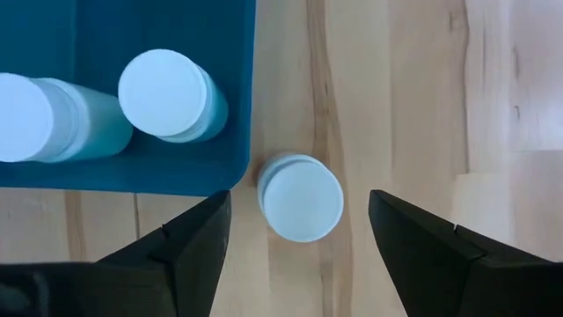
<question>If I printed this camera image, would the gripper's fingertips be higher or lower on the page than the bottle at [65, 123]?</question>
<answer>Lower.</answer>
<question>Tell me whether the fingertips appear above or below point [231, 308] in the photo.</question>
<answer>Above.</answer>
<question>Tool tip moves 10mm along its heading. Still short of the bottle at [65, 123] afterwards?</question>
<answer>Yes.</answer>
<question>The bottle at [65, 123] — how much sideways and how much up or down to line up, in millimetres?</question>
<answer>left 103, up 26</answer>
